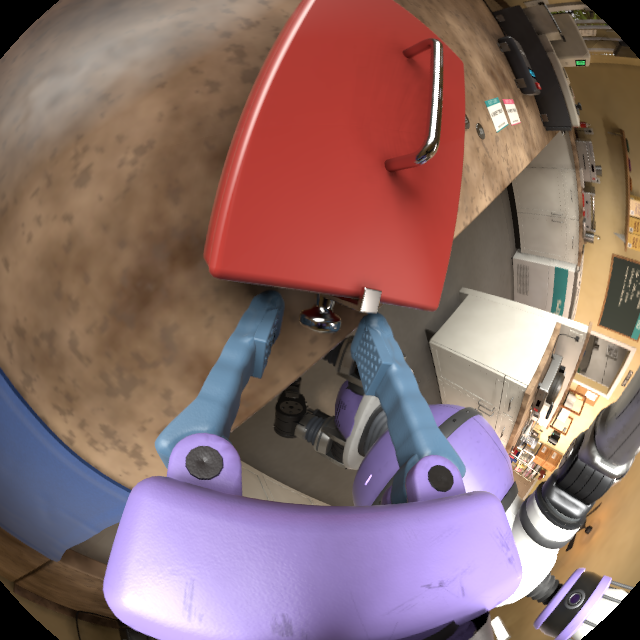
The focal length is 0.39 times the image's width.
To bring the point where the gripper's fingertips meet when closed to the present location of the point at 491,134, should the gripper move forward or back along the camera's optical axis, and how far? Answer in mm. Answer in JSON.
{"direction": "forward", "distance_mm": 91}

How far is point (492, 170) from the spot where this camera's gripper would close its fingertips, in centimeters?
33.8

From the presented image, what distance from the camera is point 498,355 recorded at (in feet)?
4.126

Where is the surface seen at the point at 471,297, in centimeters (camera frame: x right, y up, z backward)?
(121.7, 18.1, -173.9)

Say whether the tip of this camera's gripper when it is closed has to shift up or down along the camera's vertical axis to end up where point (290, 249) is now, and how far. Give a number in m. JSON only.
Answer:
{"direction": "up", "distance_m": 0.027}

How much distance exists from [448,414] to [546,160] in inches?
107.72

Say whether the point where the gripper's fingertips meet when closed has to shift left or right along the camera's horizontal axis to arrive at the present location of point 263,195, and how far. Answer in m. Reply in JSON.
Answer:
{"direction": "left", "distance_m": 0.017}

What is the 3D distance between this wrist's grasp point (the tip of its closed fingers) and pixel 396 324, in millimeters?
1526

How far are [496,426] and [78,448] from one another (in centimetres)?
220.0

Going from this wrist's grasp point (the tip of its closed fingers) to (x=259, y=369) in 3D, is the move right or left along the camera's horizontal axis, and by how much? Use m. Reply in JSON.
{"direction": "left", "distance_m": 0.025}

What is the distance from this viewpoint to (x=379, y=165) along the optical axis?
86mm

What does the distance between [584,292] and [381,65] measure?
415.0 centimetres

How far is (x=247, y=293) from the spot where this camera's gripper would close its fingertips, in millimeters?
49

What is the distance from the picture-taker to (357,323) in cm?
19.6

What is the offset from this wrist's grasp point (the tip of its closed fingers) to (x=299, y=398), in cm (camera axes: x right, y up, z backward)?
(-8.4, -32.0, -85.3)

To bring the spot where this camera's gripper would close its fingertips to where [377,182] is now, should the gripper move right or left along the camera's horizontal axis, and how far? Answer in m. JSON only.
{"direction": "right", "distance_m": 0.024}

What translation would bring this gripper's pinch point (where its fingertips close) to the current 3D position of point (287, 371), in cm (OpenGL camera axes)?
(-2.3, -3.4, -4.2)

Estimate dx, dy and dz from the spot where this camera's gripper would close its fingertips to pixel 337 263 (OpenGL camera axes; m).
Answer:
(0.007, 0.024, 0.045)

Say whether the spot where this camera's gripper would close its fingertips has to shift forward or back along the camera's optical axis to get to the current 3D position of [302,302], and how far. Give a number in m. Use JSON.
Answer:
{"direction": "forward", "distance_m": 0.032}

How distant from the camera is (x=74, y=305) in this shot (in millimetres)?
94
